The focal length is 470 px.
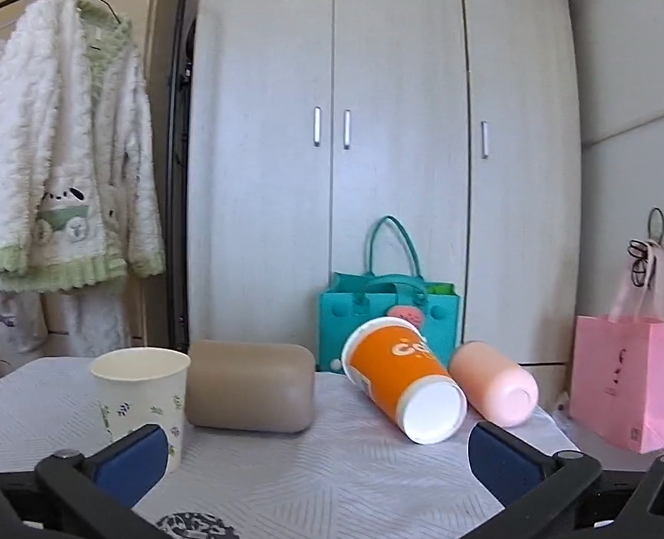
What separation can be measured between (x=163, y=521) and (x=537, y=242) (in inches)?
45.57

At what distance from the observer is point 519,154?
1.139 metres

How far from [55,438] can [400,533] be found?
0.927 feet

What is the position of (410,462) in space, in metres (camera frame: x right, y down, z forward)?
(0.061, 0.146, 0.331)

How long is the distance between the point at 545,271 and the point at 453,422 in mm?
945

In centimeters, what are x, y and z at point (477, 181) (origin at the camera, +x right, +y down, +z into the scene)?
(37.0, -22.9, 113.7)

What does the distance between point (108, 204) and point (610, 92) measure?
124.0 centimetres

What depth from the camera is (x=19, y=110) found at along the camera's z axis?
0.653 m

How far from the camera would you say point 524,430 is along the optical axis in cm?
38.9

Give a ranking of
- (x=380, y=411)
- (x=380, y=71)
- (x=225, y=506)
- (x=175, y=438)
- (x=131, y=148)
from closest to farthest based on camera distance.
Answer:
1. (x=225, y=506)
2. (x=175, y=438)
3. (x=380, y=411)
4. (x=131, y=148)
5. (x=380, y=71)

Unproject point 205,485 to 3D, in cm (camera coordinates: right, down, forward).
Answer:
(-8.4, 14.3, 27.9)

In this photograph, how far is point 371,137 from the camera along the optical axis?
3.648 feet

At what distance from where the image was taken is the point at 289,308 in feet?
3.718

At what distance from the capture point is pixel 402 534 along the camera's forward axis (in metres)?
0.239

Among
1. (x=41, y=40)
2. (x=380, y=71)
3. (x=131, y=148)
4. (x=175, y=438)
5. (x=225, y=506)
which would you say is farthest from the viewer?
(x=380, y=71)

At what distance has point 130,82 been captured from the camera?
0.970m

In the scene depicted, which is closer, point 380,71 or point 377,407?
point 377,407

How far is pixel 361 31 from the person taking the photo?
108.5 centimetres

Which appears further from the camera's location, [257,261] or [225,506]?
[257,261]

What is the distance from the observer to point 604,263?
1080mm

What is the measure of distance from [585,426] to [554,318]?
32.9 cm

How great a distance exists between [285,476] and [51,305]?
4.038ft

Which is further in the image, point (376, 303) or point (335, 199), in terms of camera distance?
point (335, 199)
